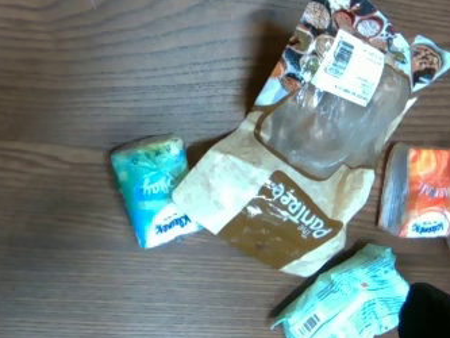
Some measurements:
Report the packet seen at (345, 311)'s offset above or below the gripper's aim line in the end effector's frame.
I'd say 208 mm down.

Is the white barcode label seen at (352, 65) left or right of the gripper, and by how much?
Roughly 109 mm to the right.

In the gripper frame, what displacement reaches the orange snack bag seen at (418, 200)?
Move 184 mm to the right, 122 mm down and 227 mm forward.

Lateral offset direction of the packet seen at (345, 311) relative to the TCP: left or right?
The answer is right.

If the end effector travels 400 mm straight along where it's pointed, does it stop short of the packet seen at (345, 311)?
No

